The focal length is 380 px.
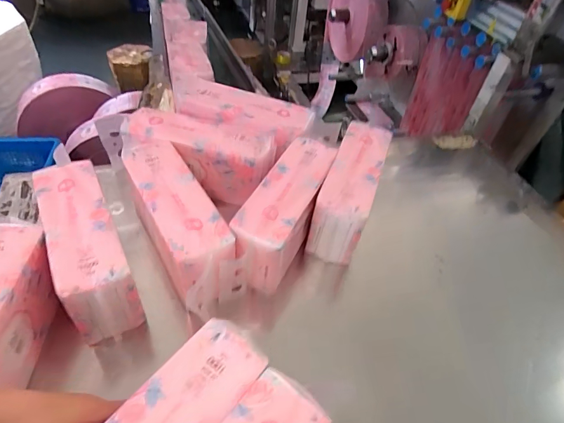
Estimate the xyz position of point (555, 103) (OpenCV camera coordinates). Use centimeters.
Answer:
(98.3, -39.0, 135.2)

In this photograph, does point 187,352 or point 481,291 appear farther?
point 481,291

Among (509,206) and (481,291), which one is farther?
(509,206)

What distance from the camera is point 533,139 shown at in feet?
4.413

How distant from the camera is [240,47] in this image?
2511 millimetres

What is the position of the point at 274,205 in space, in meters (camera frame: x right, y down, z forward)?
(-0.011, -0.009, 0.573)

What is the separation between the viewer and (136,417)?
1.178 ft

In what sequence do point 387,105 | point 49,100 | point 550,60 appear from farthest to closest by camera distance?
point 387,105
point 49,100
point 550,60

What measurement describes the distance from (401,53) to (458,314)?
1387 millimetres

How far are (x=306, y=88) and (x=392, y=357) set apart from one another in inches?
86.24

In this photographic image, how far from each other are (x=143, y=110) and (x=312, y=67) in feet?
6.667

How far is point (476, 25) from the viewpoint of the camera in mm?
1265

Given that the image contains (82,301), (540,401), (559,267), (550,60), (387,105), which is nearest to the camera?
(82,301)

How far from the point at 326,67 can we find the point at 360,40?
1.239 ft

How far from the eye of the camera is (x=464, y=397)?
2.339 feet

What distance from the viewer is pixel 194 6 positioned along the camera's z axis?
84.06 inches

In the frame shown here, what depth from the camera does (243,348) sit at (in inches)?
16.43

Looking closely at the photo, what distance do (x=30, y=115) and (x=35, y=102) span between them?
6.5 centimetres

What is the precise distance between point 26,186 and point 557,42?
1.378 m

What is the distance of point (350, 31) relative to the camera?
87.98 inches

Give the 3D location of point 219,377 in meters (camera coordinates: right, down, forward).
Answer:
(-0.065, 0.173, 0.393)

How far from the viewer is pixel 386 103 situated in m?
2.199
